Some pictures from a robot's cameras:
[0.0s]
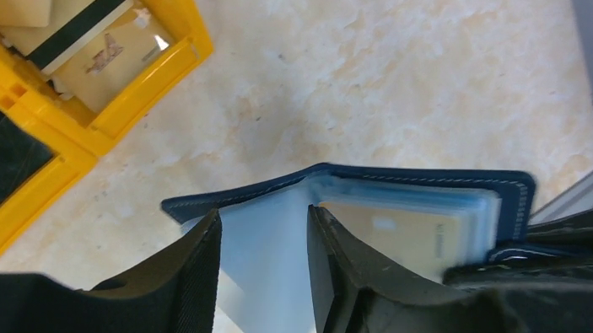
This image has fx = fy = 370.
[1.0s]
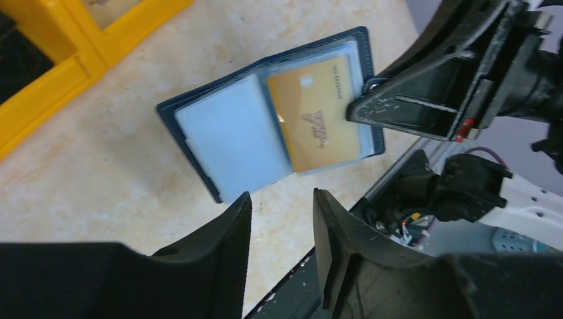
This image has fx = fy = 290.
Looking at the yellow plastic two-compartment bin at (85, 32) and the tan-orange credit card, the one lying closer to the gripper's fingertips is the tan-orange credit card.
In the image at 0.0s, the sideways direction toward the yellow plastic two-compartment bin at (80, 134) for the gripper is left.
